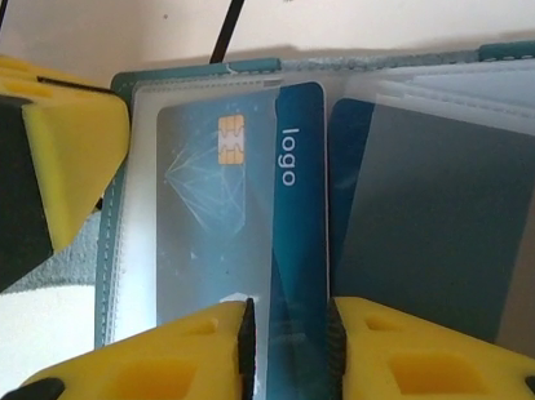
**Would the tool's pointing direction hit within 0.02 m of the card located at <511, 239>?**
no

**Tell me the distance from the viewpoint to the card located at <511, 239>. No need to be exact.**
0.09 m

